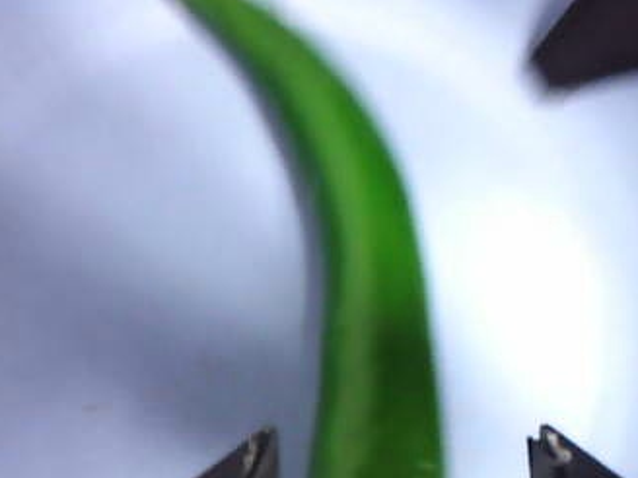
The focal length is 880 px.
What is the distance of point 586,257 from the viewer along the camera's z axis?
30.6 centimetres

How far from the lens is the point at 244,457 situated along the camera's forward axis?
4.68 inches

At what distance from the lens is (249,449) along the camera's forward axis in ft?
0.40

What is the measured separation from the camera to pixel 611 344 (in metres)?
0.30

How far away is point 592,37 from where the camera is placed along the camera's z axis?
0.544ft

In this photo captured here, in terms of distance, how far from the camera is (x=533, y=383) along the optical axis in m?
0.28

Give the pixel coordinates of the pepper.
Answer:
(354, 337)
